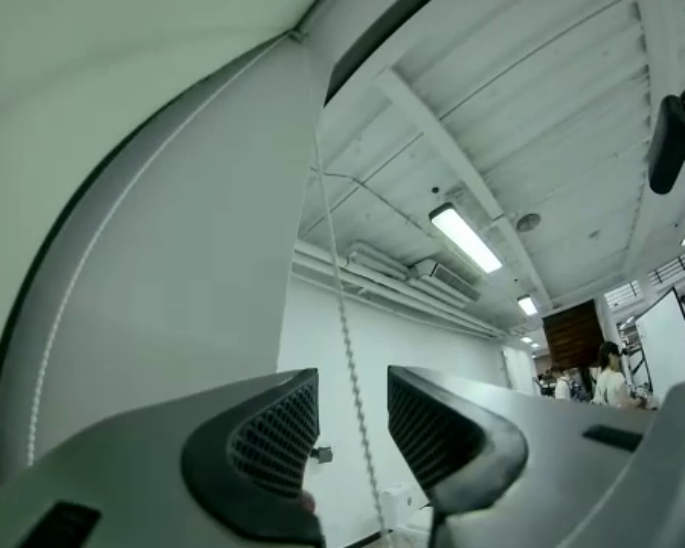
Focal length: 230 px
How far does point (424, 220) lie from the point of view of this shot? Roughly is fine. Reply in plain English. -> The distance between the lens and point (424, 220) is 2.1 meters.
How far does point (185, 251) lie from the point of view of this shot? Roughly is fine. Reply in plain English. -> The distance between the lens and point (185, 251) is 0.2 meters.
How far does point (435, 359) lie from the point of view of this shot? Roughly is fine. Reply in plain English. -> The distance between the lens and point (435, 359) is 3.2 meters.
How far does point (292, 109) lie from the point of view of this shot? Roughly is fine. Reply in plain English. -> The distance between the lens and point (292, 109) is 0.4 meters.
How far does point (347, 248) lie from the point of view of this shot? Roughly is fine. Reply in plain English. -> The distance between the lens and point (347, 248) is 2.6 meters.
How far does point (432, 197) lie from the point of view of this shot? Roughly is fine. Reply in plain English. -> The distance between the lens and point (432, 197) is 1.9 meters.
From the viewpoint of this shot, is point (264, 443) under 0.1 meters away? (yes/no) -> Yes.
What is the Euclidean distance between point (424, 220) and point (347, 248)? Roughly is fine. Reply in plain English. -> The straight-line distance between point (424, 220) and point (347, 248) is 0.9 meters.
